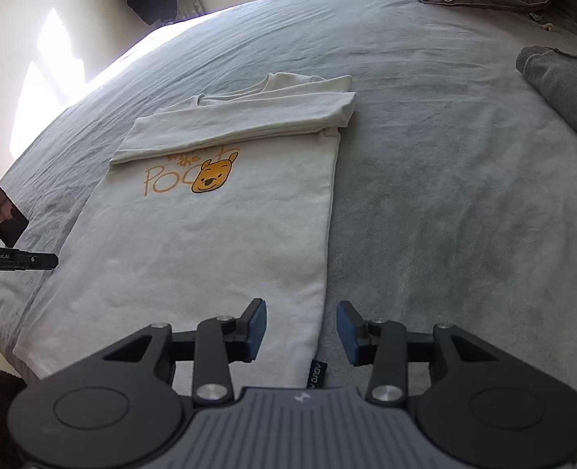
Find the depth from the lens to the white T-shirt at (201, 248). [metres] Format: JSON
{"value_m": 0.246}
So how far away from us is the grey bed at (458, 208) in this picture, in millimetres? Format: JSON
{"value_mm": 202}
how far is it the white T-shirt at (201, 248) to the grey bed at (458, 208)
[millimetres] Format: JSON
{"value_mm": 210}
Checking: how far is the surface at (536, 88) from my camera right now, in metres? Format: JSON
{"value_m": 0.261}
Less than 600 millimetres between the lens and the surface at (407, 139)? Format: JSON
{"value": true}
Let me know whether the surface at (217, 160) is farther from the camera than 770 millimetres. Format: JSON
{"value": false}
